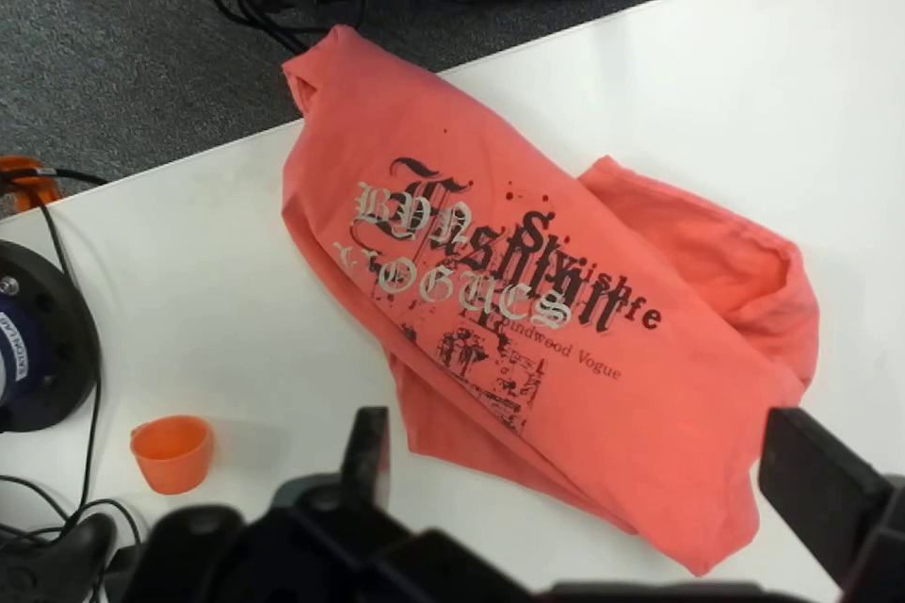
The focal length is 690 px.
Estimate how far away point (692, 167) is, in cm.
46.4
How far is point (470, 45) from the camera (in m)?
1.113
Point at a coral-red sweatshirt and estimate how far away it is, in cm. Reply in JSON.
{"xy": [662, 406], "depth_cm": 45.8}
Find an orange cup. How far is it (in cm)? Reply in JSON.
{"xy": [172, 455], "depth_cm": 54.0}
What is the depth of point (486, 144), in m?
0.437
